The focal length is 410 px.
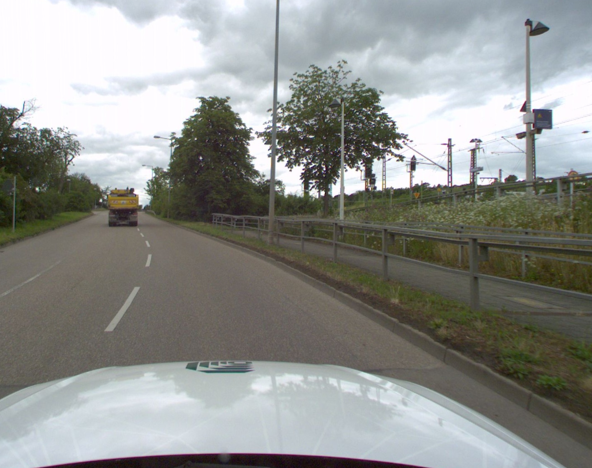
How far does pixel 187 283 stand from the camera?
8.25 m

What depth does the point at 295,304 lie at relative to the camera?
6800 millimetres

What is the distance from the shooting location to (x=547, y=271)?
30.4 feet

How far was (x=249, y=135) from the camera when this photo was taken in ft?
121

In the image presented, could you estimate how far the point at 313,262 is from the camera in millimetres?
9935

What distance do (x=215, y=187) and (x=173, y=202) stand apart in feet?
35.2

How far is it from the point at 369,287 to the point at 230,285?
2835 millimetres

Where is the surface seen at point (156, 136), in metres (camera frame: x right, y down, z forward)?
(-17.44, -11.80, 47.08)

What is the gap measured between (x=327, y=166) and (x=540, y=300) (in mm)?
16491

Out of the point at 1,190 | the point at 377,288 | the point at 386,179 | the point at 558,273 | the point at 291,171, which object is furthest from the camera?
the point at 386,179

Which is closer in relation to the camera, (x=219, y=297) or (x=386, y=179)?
(x=219, y=297)

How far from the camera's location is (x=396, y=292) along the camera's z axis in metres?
6.53

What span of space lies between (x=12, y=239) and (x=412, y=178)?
49.1 meters

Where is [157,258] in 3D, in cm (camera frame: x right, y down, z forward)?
(-451, 79, 1250)

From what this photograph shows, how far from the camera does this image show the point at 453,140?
106ft

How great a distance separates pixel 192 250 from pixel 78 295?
785 cm

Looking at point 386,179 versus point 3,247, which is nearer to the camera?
point 3,247

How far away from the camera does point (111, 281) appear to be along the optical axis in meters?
8.30

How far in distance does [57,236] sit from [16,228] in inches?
91.4

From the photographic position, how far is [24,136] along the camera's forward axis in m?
29.2

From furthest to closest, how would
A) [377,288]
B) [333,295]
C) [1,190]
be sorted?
[1,190] > [333,295] > [377,288]

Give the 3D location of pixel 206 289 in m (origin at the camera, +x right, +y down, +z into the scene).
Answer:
(-1.80, 1.08, 7.82)

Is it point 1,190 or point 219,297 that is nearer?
point 219,297
